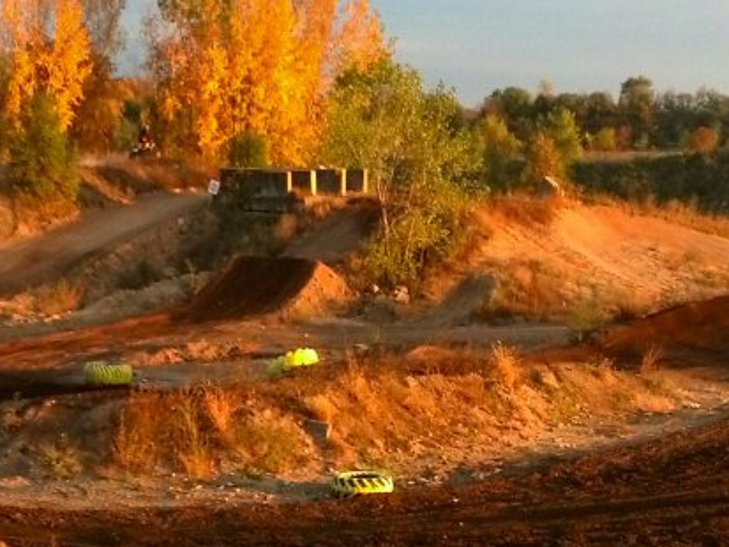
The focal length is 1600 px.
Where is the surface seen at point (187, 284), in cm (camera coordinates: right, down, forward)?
(-451, 29, 4063)

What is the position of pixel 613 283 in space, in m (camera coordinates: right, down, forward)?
(6.03, 0.24, 39.46)

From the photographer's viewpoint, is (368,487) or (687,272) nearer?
(368,487)

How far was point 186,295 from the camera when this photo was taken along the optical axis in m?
40.0

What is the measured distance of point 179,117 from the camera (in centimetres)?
6071

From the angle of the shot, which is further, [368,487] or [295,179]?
[295,179]

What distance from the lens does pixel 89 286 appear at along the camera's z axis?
42.1 m

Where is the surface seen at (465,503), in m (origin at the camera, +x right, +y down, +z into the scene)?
(1.27, 2.93, 20.41)

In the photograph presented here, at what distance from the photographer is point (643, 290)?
39.6 m

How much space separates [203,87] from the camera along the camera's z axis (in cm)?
5999

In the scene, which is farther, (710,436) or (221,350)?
(221,350)

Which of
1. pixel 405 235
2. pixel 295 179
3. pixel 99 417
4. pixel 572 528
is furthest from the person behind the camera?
pixel 295 179

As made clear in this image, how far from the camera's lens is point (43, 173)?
49.1m

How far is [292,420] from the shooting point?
2360cm

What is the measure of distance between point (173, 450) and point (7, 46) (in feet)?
145

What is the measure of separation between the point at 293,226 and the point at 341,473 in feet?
70.7

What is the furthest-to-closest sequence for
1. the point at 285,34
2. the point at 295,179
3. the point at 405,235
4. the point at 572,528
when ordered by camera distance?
the point at 285,34 → the point at 295,179 → the point at 405,235 → the point at 572,528

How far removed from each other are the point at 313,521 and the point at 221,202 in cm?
2700

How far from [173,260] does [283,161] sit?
658 inches

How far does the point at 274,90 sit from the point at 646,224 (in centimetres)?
1905

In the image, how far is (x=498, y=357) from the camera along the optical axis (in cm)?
2726

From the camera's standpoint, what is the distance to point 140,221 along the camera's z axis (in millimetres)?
46326

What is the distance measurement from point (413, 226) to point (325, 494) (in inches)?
705
